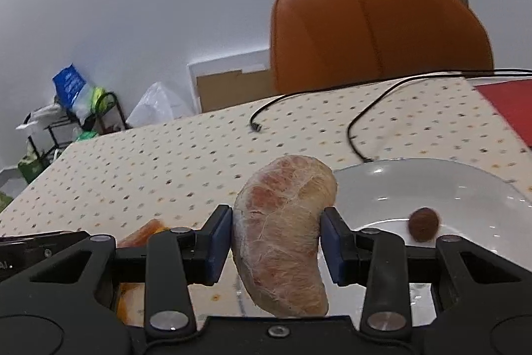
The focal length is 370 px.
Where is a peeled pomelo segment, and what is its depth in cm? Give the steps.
Pixel: (283, 234)
Endpoints: (231, 232), (317, 238)
Apparent span = sqrt((317 - 231)^2 + (238 - 232)^2) = 86 px
Physical span: about 2.8 cm
Distance from the camera = focal length * physical span / apparent span = 370 * 2.8 / 86 = 12.0 cm
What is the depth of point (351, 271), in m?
0.094
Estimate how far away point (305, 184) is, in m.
0.129
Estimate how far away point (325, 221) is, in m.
0.118
